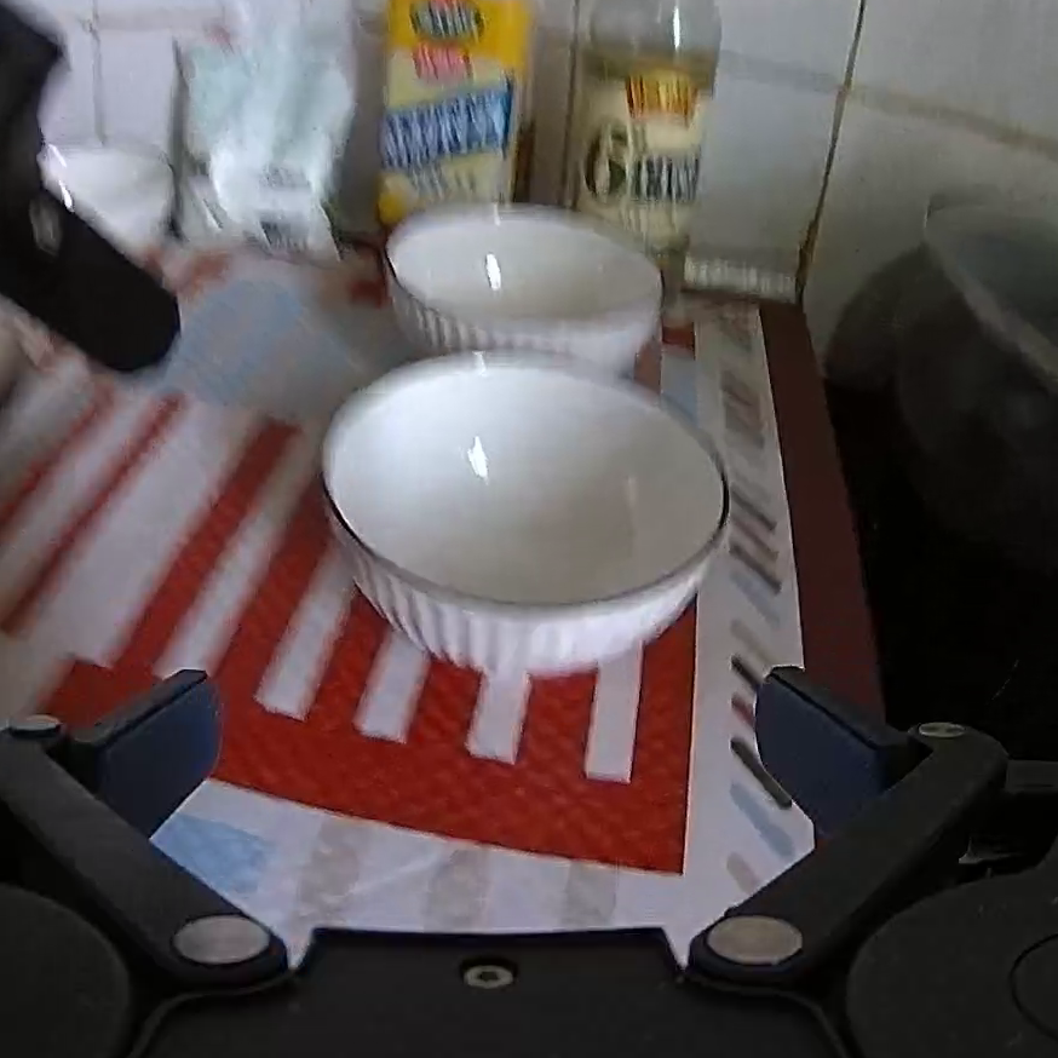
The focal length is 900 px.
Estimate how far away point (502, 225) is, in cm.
41.2
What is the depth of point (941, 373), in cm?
31.0
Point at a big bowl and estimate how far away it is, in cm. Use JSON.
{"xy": [532, 515], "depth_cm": 28.6}
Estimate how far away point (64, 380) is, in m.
0.38
